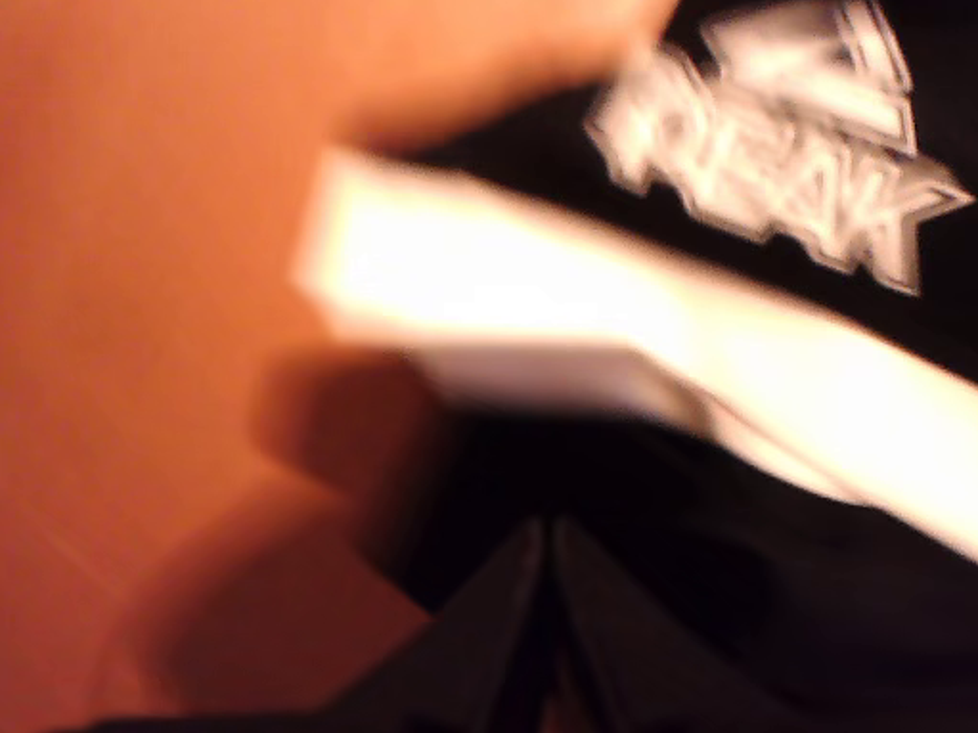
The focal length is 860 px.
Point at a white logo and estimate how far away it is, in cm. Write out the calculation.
Location: (793, 138)
Edges: (641, 59), (948, 171)
Size in pixels = √((948 − 641)² + (171 − 59)²) = 327 px
Real size ≈ 5.8 cm
Distance = focal length × real size / size in pixels = 860 × 5.8 / 327 = 15.3 cm
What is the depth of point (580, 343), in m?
0.175
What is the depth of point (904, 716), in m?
0.174
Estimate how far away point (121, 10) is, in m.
0.185
